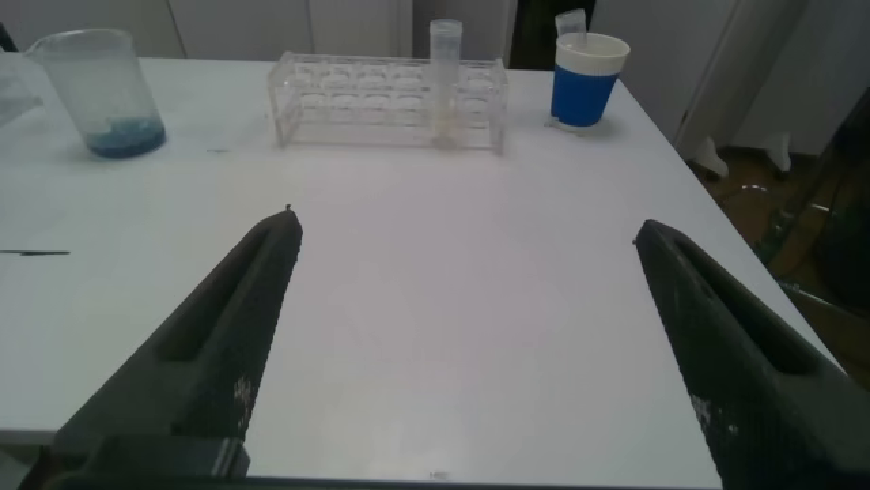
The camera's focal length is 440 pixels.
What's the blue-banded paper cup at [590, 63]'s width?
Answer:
6.2 cm
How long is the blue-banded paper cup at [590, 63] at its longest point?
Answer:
10.5 cm
